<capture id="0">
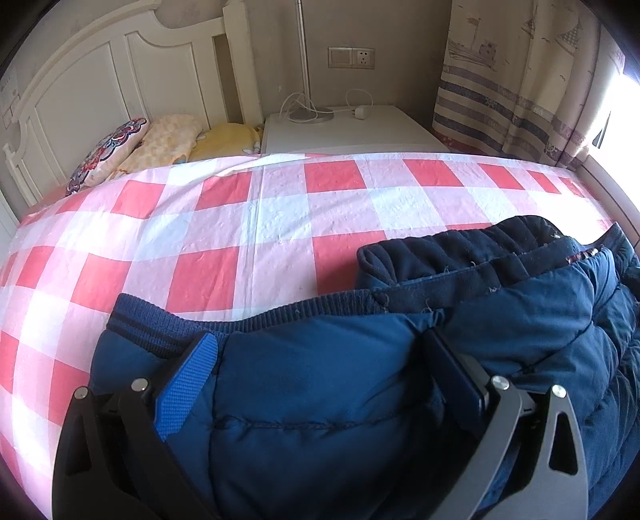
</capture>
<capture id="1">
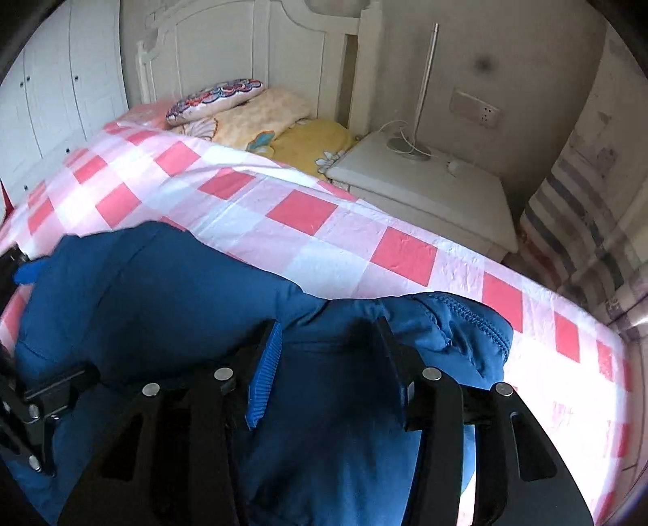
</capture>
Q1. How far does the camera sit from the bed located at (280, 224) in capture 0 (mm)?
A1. Maybe 209mm.

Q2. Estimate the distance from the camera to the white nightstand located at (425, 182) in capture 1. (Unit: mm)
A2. Approximately 618mm.

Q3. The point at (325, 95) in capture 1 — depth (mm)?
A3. 802mm from the camera.

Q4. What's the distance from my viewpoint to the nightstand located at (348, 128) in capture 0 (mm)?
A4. It's about 671mm away.

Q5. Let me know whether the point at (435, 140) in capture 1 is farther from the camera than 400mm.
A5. yes

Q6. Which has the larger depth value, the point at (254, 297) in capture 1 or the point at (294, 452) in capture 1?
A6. That's the point at (254, 297) in capture 1.

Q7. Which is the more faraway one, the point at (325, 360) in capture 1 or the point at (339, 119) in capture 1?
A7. The point at (339, 119) in capture 1 is farther.

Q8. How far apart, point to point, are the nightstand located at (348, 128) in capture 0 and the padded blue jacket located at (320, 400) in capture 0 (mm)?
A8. It comes to 746mm.

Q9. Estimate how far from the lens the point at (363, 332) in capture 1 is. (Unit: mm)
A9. The camera is 133mm from the point at (363, 332) in capture 1.

